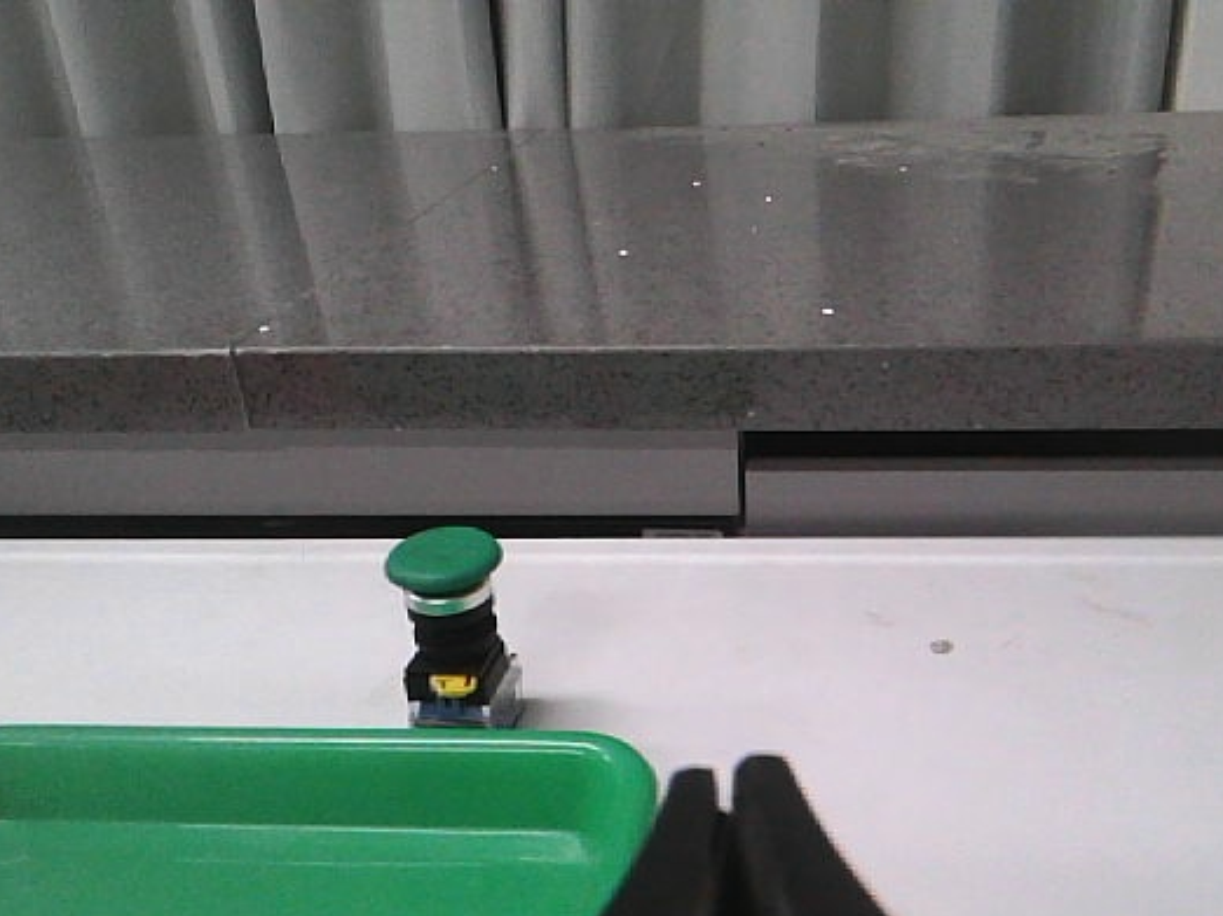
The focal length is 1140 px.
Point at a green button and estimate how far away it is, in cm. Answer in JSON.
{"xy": [441, 561], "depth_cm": 38.5}
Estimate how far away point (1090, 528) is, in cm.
53.7
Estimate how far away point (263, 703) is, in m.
0.45
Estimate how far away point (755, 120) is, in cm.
106.3
